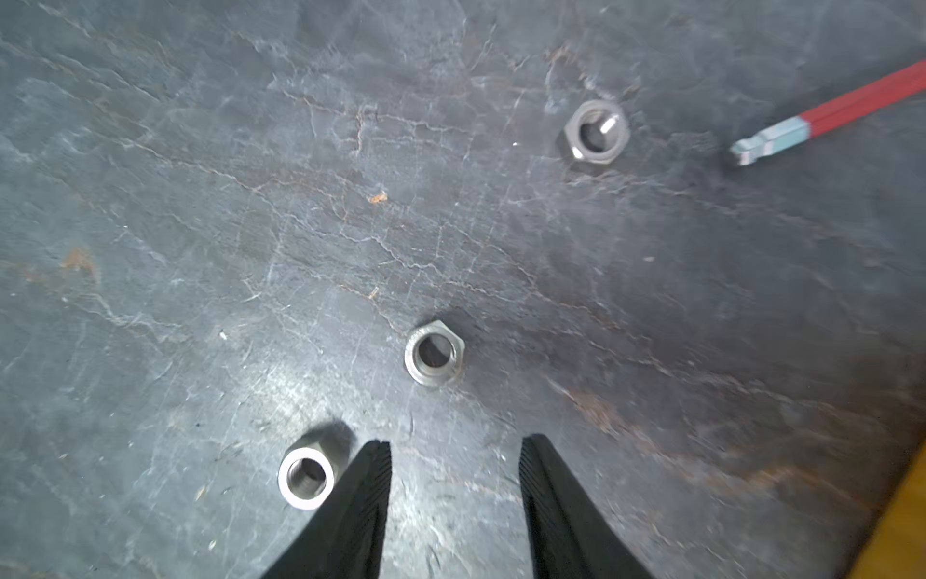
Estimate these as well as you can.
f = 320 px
Measured across, the shiny silver hex nut near (596, 131) comes to 26 millimeters.
In camera coordinates, the shiny silver hex nut near (596, 131) has a depth of 134 millimeters.
